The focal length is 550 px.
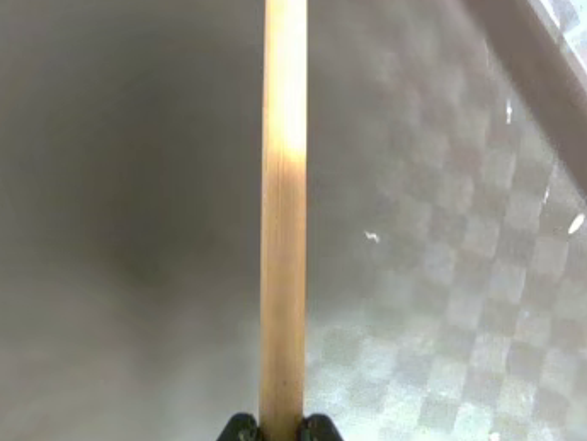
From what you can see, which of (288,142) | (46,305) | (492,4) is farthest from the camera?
(492,4)

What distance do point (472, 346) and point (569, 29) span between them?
11.4cm

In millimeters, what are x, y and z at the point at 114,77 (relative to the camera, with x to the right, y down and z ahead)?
(-62, -50, 193)

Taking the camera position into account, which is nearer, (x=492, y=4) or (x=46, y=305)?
(x=46, y=305)

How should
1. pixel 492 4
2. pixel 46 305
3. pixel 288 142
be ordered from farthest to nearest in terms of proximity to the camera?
pixel 492 4 → pixel 46 305 → pixel 288 142

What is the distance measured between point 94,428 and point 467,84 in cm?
17.3

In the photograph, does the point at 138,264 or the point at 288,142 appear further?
the point at 138,264

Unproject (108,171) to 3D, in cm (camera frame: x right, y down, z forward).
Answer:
(-6.4, -1.7, 18.8)

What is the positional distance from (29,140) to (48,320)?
6.2 cm

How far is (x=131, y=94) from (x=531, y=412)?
17.3 cm

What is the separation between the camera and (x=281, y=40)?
0.101 m

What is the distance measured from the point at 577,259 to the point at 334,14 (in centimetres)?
12.0

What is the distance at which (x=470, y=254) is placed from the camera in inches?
7.51

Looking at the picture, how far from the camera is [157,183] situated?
0.189 metres

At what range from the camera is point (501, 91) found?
0.653 feet

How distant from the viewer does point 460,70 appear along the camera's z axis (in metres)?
0.200

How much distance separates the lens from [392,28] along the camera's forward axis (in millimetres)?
200

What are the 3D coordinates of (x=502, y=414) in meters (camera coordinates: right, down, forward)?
(0.070, 0.065, 0.183)

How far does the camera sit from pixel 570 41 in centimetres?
19.7

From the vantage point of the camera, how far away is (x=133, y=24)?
19.6 centimetres

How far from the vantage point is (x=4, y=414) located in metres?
0.175
